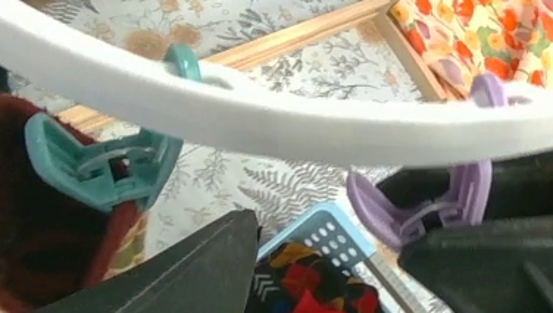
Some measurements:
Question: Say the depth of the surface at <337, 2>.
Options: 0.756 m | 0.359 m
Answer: 0.756 m

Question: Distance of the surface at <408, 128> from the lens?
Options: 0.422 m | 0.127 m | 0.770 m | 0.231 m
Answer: 0.127 m

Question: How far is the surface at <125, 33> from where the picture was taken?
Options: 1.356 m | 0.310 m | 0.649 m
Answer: 0.649 m

